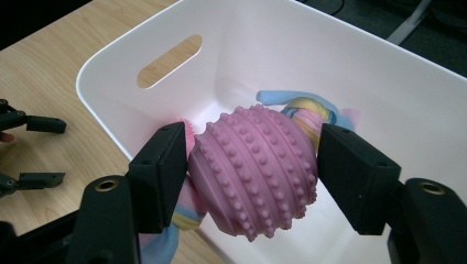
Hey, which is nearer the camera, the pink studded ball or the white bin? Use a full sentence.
In this photo, of the pink studded ball and the white bin, the one closer to the camera is the pink studded ball.

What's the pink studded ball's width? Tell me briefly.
For the pink studded ball, the width is 1.9 inches.

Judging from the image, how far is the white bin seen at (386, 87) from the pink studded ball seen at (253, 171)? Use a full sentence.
The distance of the white bin from the pink studded ball is about 6.6 inches.

